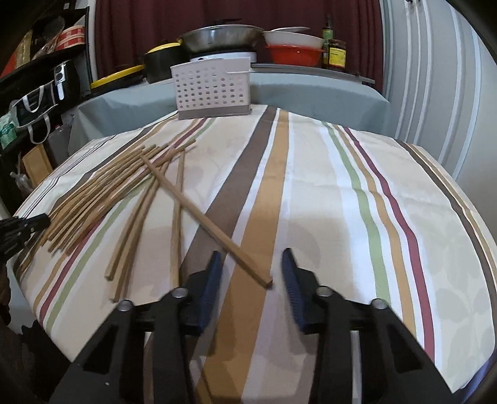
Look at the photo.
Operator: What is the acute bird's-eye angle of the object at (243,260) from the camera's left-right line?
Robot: ~43 degrees.
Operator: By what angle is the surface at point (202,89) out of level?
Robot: ~90 degrees.
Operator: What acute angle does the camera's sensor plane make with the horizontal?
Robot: ~50 degrees.
